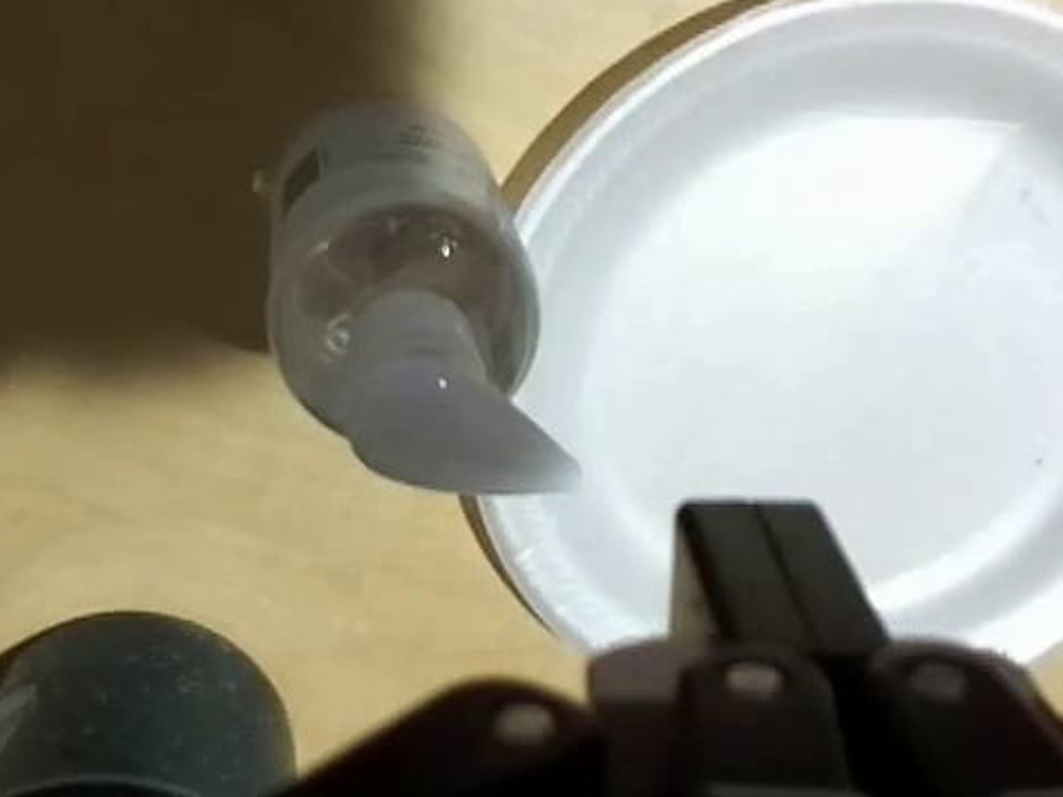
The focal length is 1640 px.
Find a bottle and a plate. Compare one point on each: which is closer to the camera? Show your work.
Bottle: pixel (400, 275), depth: about 33.1 cm
Plate: pixel (887, 231), depth: about 44.6 cm
Compare the depths: 33.1 < 44.6
Closer to the camera: bottle
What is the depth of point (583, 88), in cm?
42.4
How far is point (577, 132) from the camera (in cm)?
41.2
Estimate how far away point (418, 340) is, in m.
0.314
